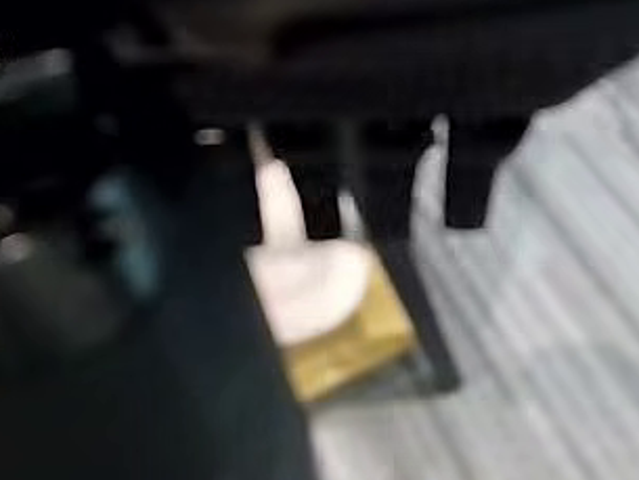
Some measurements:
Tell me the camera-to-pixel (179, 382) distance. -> Somewhere near 7 cm.
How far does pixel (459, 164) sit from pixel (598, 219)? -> 60 cm or so.
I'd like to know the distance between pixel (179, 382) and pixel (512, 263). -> They're about 62 cm apart.
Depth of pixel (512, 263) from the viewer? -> 65 cm from the camera.
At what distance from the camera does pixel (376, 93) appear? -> Maybe 6 cm.
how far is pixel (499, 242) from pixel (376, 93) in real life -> About 63 cm.
